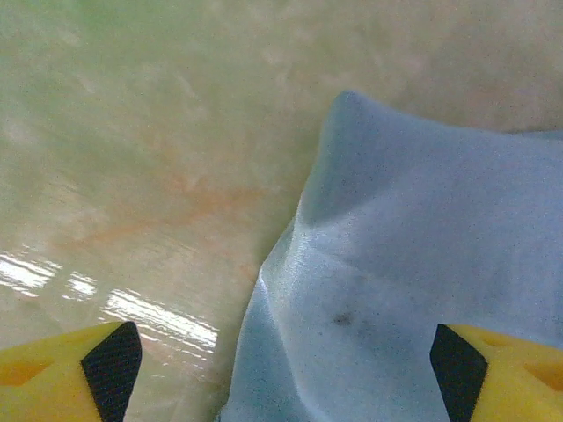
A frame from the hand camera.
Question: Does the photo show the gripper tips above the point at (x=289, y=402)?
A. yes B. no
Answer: A.

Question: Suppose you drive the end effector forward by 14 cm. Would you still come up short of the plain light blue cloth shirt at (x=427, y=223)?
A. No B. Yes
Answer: A.

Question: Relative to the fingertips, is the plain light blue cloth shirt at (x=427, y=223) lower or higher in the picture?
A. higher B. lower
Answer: A.

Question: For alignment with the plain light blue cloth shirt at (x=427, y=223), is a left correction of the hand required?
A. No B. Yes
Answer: A.

